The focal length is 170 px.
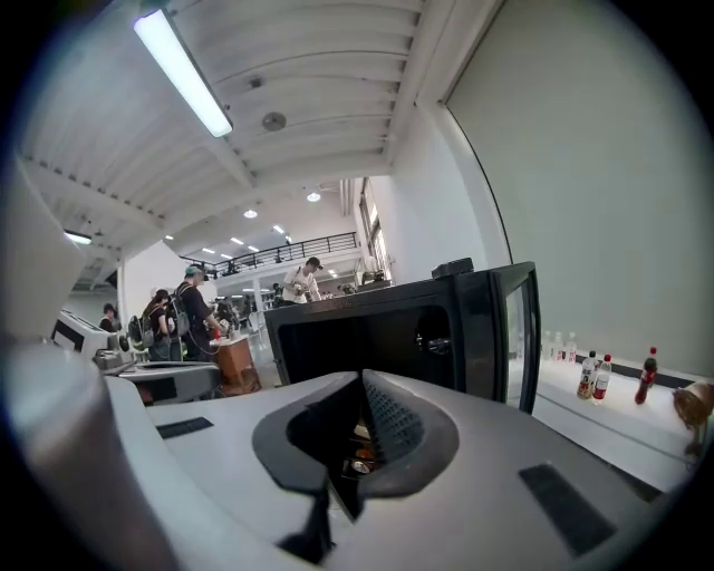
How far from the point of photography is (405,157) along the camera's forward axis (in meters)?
1.88

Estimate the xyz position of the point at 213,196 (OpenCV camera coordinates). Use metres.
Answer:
(-2.338, -1.466, 1.995)

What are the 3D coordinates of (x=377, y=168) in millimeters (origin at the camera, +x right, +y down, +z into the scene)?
(277, -1945, 2404)

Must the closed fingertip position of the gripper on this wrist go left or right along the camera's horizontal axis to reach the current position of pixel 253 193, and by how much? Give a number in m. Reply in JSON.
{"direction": "left", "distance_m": 1.628}

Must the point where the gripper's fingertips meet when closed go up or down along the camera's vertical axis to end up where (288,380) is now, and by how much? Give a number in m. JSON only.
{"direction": "down", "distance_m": 0.155}

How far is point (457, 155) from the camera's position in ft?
3.58

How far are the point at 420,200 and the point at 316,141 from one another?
1614mm

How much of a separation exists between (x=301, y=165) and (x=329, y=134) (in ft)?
2.15

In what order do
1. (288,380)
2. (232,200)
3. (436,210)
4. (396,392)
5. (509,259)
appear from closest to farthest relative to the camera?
(396,392) < (288,380) < (509,259) < (436,210) < (232,200)

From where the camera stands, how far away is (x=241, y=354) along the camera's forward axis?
74.22 inches

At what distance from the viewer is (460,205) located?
1.25 meters

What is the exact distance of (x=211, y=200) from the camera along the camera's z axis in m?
2.00

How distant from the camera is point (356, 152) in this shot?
2.26 metres

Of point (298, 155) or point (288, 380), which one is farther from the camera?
point (298, 155)

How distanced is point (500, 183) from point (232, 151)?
9.345 ft

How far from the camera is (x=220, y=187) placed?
197.5 centimetres

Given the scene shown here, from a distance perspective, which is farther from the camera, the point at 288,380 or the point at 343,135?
the point at 343,135

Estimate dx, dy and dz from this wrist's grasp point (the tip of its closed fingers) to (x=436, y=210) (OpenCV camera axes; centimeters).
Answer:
(80.9, -88.1, 149.6)

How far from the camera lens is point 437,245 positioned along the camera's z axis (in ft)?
5.75

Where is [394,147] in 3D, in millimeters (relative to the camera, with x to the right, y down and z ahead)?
(496, -2069, 2036)

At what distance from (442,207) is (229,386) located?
3227mm

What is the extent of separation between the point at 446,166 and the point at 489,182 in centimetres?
41.2

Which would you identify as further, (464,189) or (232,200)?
(232,200)

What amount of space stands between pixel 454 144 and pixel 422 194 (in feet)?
2.35

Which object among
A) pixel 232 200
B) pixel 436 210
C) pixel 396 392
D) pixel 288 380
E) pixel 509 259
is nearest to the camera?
pixel 396 392

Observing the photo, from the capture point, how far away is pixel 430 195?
1.65 metres

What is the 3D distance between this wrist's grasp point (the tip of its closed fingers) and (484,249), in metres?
1.39
